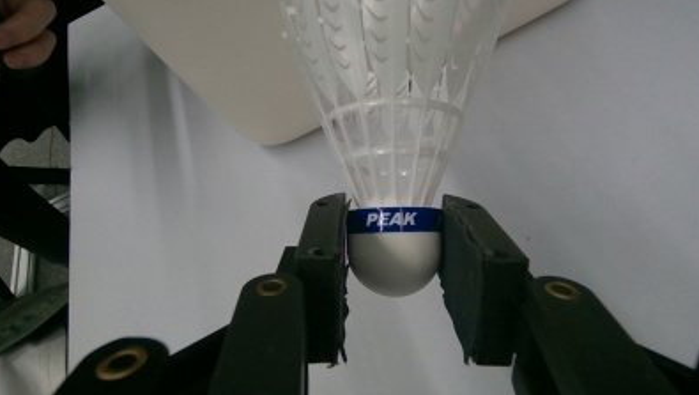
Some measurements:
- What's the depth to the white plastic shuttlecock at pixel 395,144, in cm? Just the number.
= 8.7
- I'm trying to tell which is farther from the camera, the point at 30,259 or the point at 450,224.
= point at 30,259
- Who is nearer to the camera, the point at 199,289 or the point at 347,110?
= point at 347,110
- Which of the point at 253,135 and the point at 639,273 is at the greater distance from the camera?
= point at 253,135
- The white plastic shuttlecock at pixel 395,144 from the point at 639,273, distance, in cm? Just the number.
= 14.2
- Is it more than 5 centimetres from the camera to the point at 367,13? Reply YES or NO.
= YES
